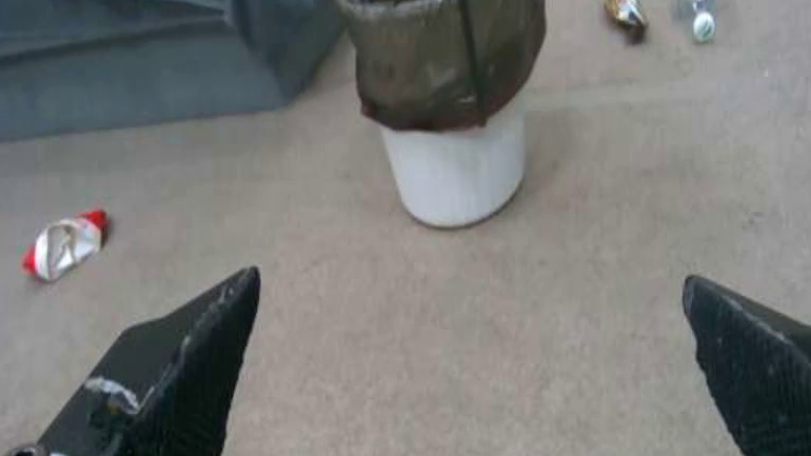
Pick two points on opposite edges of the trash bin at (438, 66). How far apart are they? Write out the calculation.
Physical span ~ 23.0 cm
Edges: (357, 77), (536, 54)
Span in pixels = sqrt((536 - 357)**2 + (77 - 54)**2) = 180 px
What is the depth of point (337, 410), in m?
0.601
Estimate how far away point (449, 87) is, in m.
0.613
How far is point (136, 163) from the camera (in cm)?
115.9
